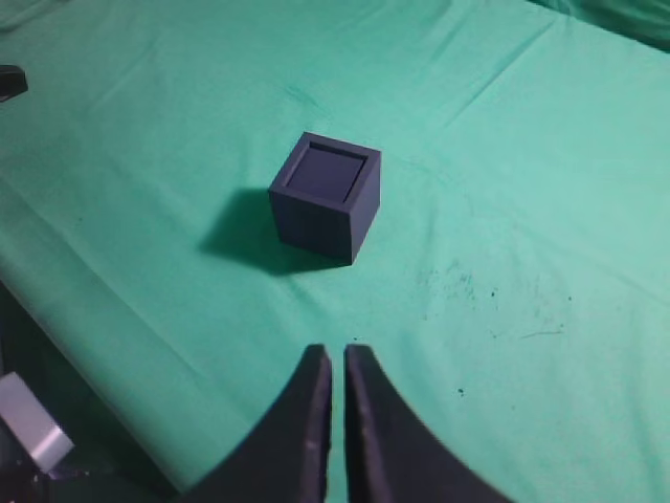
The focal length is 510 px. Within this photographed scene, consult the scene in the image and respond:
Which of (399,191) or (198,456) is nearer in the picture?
(198,456)

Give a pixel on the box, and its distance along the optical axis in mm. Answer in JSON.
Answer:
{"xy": [315, 224], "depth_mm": 475}

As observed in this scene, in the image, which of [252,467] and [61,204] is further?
[61,204]

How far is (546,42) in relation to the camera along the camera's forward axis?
27.70 inches

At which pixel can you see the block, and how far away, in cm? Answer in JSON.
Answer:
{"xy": [326, 174], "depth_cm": 47.3}

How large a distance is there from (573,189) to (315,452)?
543 millimetres

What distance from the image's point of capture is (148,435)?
0.421 m

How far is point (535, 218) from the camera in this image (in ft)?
1.736

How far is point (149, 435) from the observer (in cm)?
42.1

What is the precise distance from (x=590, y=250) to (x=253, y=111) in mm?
419

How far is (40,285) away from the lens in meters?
0.510

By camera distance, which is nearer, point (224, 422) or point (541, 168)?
point (224, 422)

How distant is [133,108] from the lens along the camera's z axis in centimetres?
66.9

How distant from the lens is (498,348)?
448 mm

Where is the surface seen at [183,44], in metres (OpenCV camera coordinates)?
(-0.223, -0.273, 0.751)

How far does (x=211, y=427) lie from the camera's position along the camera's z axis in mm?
419

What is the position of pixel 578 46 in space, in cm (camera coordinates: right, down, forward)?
(32.2, -24.9, 69.3)

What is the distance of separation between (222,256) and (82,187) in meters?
0.202

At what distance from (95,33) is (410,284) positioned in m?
0.629
